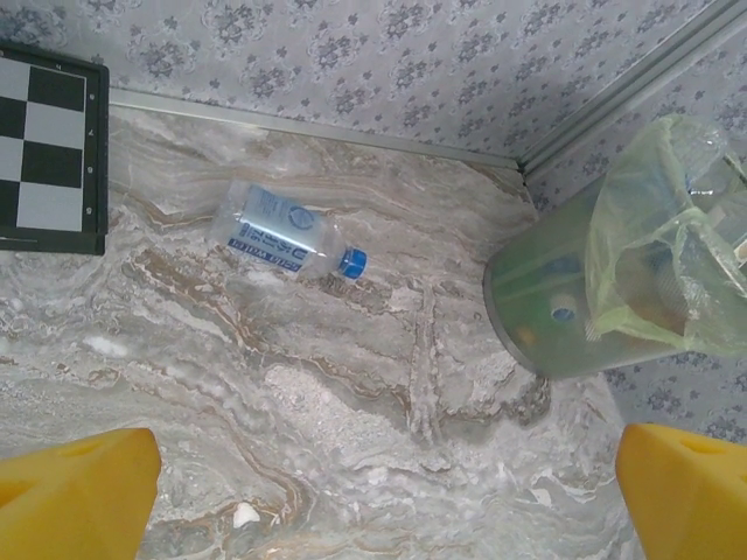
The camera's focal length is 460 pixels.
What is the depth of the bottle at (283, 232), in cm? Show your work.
True size ≈ 15.9 cm
Edges: (220, 205), (364, 267)
Size in pixels = √((364 − 220)² + (267 − 205)²) = 157 px
Depth = focal length × true size ÷ size in pixels = 460 × 15.9 ÷ 157 = 46.6 cm
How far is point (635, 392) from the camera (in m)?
0.764
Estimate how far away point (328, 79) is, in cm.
56.7
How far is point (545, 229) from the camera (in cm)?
58.2
